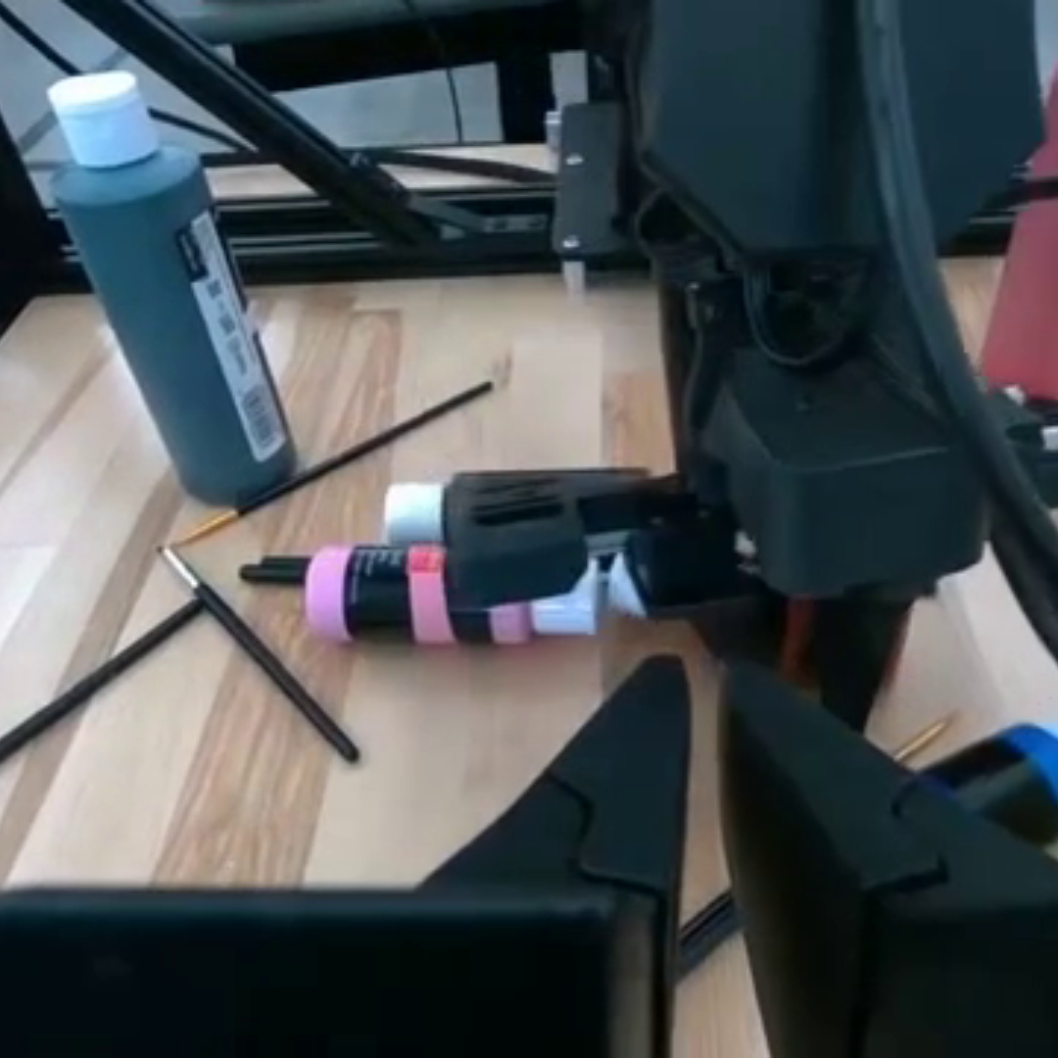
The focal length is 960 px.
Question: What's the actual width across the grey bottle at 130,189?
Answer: 0.047m

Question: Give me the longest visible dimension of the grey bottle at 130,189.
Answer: 0.157m

